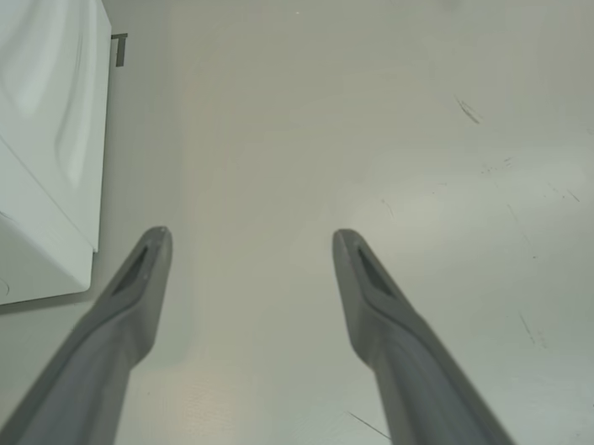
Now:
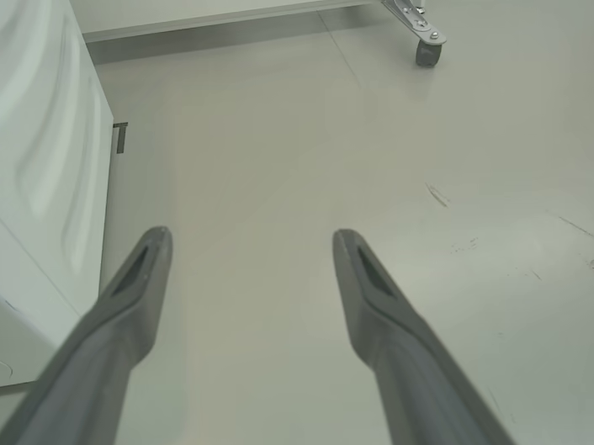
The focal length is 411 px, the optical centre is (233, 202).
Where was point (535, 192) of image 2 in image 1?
[577, 110]
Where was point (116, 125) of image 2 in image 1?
[114, 36]
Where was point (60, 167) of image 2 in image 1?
[50, 67]
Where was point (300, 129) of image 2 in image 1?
[319, 41]
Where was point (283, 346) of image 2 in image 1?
[299, 268]
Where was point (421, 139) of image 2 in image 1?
[454, 52]
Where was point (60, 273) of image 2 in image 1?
[56, 184]
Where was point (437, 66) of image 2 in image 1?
out of view
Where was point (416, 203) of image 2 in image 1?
[446, 121]
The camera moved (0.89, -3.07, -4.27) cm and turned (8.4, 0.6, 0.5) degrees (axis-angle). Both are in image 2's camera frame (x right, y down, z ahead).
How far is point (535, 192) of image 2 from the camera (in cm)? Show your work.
Same point in image 1: (577, 110)
Lens distortion: too large to triangulate
Depth: about 57.7 cm
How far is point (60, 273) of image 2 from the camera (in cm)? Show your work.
Same point in image 1: (56, 184)
Lens distortion: small
Corrected for the turn = (56, 184) rotated by (-8.4, -0.6, -0.5) degrees = (50, 246)
Parallax in y = 246 - 273 = -27 px
Pixels from centre = 246 - 202 = 44 px
Depth = (focal length * move down - pixels from centre * move ahead) / parallax = (411 * (-3.07) - 44 * (-4.27)) / (-27) = (-1261.77 - (-187.88)) / (-27) = -1073.89 / (-27) = 39.8 cm
